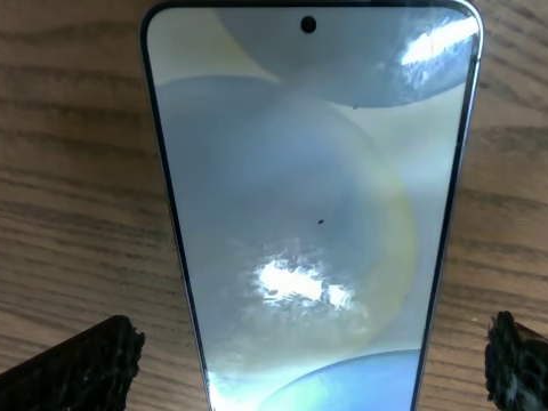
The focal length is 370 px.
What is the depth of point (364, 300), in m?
0.11
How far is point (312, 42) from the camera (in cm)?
8.2
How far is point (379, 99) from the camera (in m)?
0.09
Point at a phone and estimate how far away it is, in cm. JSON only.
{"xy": [312, 93], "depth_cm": 8.6}
